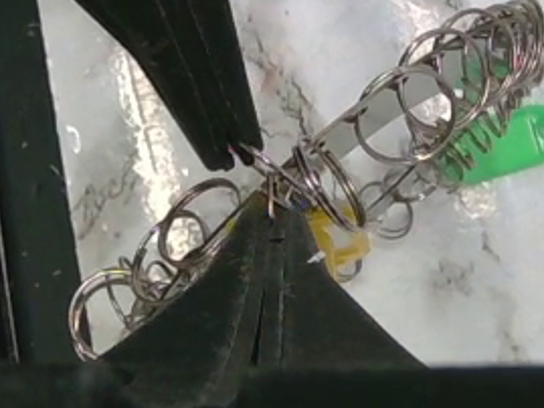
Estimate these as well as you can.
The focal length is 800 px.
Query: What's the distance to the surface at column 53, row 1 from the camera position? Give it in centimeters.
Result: Approx. 34.0 cm
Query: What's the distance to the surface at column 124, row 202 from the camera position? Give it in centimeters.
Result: Approx. 32.4 cm
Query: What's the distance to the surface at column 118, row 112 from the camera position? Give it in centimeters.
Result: Approx. 32.9 cm
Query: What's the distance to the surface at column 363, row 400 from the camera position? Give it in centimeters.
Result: Approx. 3.4 cm
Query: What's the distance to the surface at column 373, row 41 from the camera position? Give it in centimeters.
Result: Approx. 31.6 cm
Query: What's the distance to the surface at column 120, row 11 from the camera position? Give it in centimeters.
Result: Approx. 12.0 cm
